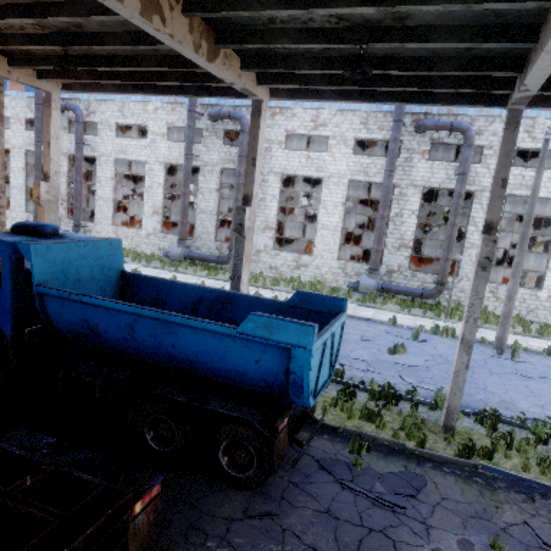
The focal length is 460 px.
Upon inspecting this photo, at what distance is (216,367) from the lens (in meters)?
8.19

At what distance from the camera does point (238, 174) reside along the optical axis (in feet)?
100

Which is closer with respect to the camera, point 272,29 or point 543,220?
point 272,29

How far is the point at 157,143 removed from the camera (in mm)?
33750

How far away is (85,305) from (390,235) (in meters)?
23.2

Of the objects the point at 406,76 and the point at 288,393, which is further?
the point at 406,76

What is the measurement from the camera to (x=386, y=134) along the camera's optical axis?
93.7 ft

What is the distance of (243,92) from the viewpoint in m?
11.5

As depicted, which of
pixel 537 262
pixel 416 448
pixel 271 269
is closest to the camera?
pixel 416 448

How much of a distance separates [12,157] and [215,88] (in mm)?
33007

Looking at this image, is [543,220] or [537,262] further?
[537,262]

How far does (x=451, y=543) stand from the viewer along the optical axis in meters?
7.40

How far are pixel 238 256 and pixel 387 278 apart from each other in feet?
61.4

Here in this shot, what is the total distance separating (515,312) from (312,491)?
2320 cm

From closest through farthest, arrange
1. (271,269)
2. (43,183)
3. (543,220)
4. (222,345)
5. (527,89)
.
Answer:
(222,345) < (527,89) < (43,183) < (271,269) < (543,220)

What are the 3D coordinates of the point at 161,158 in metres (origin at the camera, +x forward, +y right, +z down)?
(33.77, -8.34, -8.41)

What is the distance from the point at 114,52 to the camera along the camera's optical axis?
37.3 feet

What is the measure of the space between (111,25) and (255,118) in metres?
3.95

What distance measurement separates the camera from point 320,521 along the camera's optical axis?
7499 millimetres

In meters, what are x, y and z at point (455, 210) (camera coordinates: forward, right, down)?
(26.58, 10.11, -3.58)

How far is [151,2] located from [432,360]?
14.5 metres

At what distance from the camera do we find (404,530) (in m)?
7.56

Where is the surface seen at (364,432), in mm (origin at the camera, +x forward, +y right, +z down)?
(10531, 2044, 3641)
